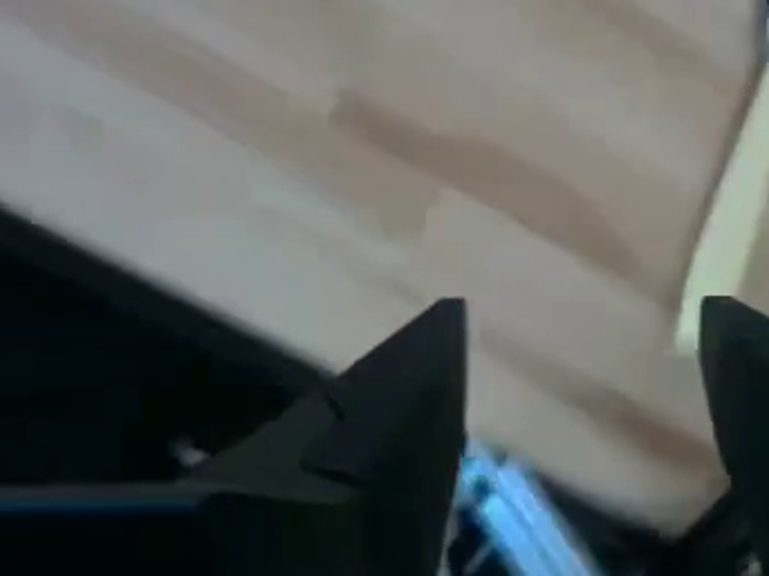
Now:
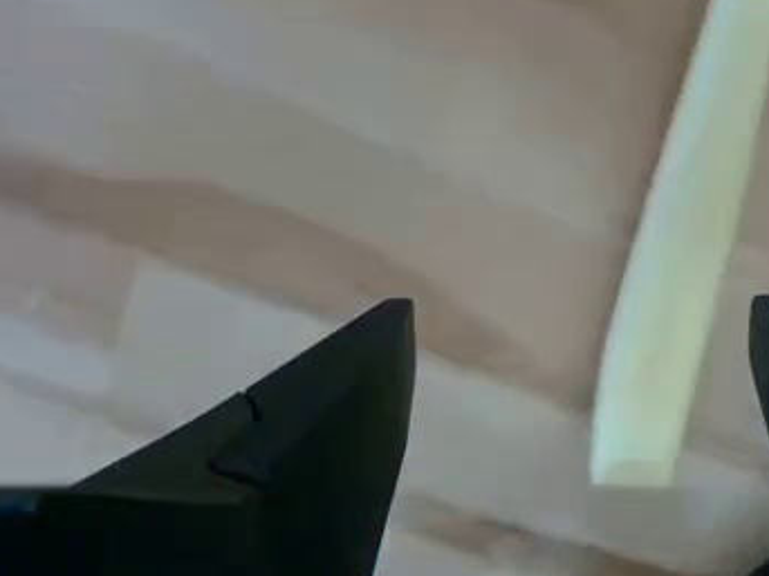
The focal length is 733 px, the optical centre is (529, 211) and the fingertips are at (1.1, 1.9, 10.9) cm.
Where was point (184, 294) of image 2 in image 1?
[462, 211]
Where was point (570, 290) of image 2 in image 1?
[675, 227]
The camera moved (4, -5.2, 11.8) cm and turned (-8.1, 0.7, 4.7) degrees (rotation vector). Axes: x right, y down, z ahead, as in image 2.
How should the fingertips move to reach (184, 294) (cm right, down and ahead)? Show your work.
Match in image 1: (462, 211)
Lens distortion: small
With the camera's turn undone = (462, 211) rotated by (8.1, -0.7, -4.7) degrees = (448, 113)
Shift in x = 448 − 184 = 264 px
Pixels from centre = 448 − 529 = -81 px
Depth = (focal length × move right − pixels from centre × move ahead) ÷ shift = (733 × 4 − (-81) × 11.8) ÷ 264 = (2932 − (-955.8)) ÷ 264 = 3887.8 ÷ 264 = 14.7 cm
Right of the camera = (x − centre x) × depth ÷ focal length = (184 − 529) × 14.7 ÷ 733 = -6.9 cm
Down from the camera = (y − centre y) × depth ÷ focal length = (294 − 211) × 14.7 ÷ 733 = 1.7 cm
From the fingertips = (right, down, depth) − fingertips = (-6.9, 1.7, 14.7) − (1.1, 1.9, 10.9) = (-8.0, -0.2, 3.8) cm
Between the fingers? no
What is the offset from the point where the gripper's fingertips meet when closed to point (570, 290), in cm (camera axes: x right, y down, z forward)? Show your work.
Match in image 1: (675, 227)
Lens distortion: small
With the camera's turn undone = (675, 227) rotated by (8.1, -0.7, -4.7) degrees = (663, 111)
Shift in y = 111 − 290 = -179 px
Pixels from centre = 111 − 211 = -100 px
Depth = (focal length × move down − pixels from centre × move ahead) ÷ shift = (733 × (-5.2) − (-100) × 11.8) ÷ (-179) = (-3811.6 − (-1180)) ÷ (-179) = -2631.6 ÷ (-179) = 14.7 cm
Right of the camera = (x − centre x) × depth ÷ focal length = (570 − 529) × 14.7 ÷ 733 = 0.8 cm
Down from the camera = (y − centre y) × depth ÷ focal length = (290 − 211) × 14.7 ÷ 733 = 1.6 cm
From the fingertips = (right, down, depth) − fingertips = (0.8, 1.6, 14.7) − (1.1, 1.9, 10.9) = (-0.3, -0.3, 3.8) cm
Between the fingers? no
